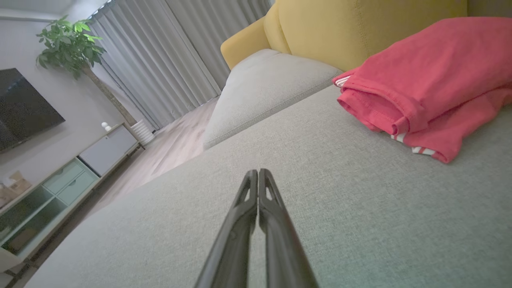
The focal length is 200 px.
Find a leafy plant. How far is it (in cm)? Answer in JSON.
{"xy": [69, 44], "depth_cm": 233.6}
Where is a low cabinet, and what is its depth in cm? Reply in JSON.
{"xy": [60, 180], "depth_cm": 175.7}
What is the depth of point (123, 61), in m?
3.25
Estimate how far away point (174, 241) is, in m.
0.26
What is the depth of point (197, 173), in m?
0.38
